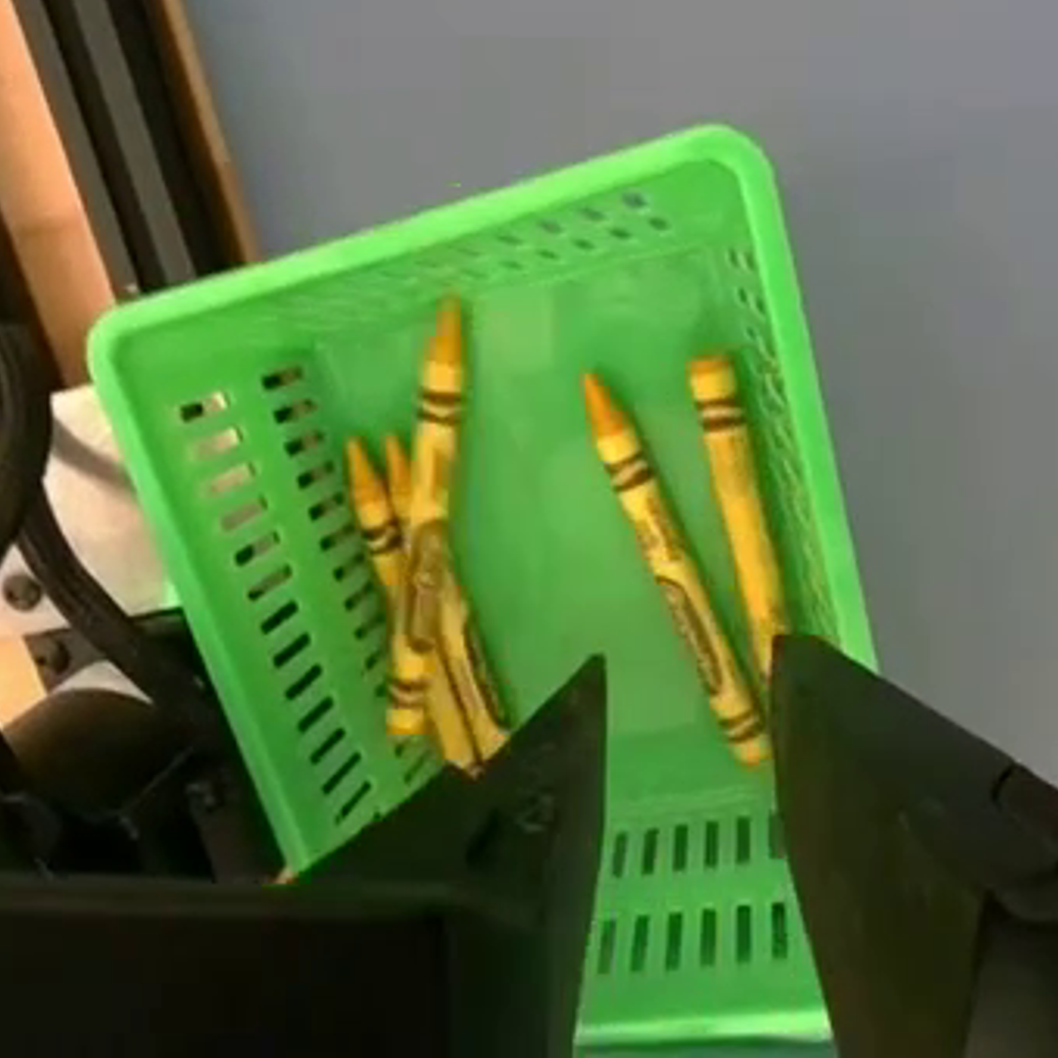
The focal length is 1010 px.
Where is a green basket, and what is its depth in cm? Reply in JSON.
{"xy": [617, 269], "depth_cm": 19.9}
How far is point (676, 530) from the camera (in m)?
0.21
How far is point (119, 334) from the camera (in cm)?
15.9
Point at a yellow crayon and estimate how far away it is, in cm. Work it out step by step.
Pixel: (617, 449)
Edges: (586, 375), (759, 761)
Size in pixels = sqrt((759 - 586)^2 + (761 - 375)^2) = 423 px
Actual size: about 9.1 cm
Depth = focal length * actual size / size in pixels = 1010 * 9.1 / 423 = 21.7 cm
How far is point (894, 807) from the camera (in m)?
0.07
